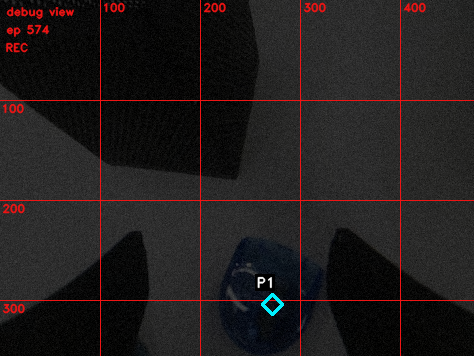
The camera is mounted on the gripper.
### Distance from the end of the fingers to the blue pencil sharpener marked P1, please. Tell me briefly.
Something like 1.4 inches.

